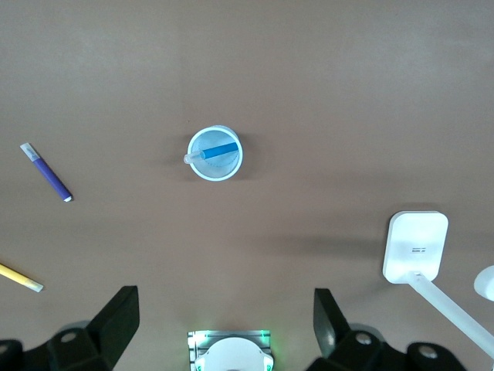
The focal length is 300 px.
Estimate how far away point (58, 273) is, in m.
0.66
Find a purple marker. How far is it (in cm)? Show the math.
Position in the image: (35, 158)
Edge pixels: (24, 144), (70, 200)
Apparent size = √((70 − 24)² + (200 − 144)²) = 72 px
Real size ≈ 13.5 cm
Distance from the camera = focal length × real size / apparent size = 300 × 13.5 / 72 = 56.2 cm
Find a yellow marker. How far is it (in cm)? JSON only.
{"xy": [26, 282], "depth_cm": 65.2}
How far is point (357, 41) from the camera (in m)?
0.54
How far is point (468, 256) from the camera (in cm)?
66.8
